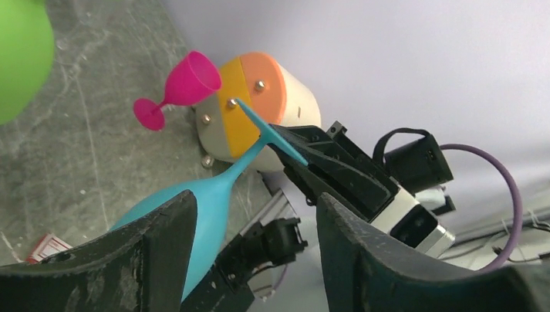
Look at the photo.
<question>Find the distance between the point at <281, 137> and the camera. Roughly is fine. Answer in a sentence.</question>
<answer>The range from the camera to the point at <281, 137> is 27 cm.</answer>
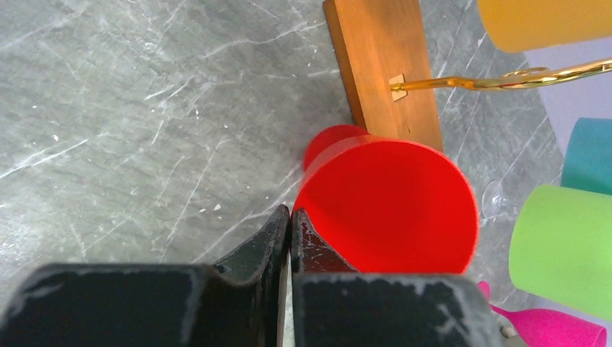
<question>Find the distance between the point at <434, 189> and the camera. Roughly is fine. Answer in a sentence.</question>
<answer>The range from the camera to the point at <434, 189> is 15 cm.</answer>
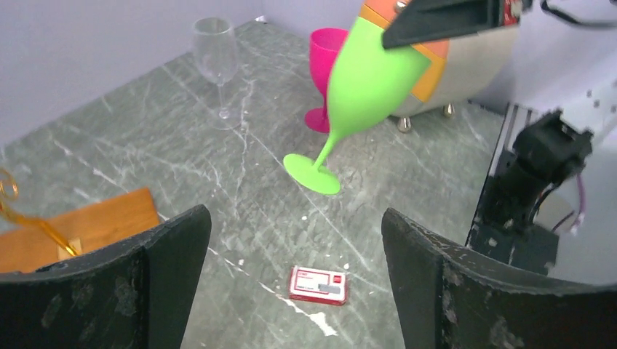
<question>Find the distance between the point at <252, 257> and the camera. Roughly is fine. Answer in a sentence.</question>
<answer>The range from the camera to the point at <252, 257> is 42 cm.</answer>
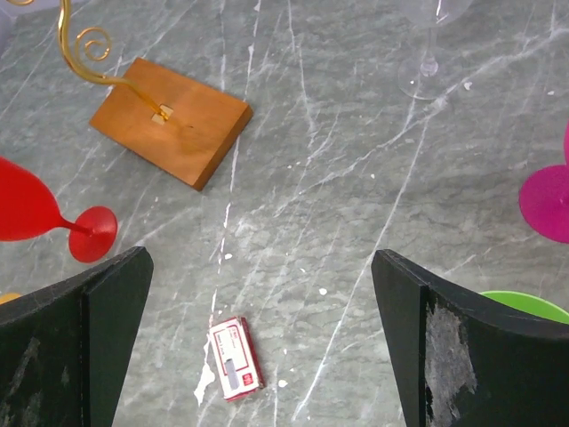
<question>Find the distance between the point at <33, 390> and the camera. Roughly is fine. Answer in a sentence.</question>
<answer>The range from the camera to the point at <33, 390> is 8 cm.</answer>
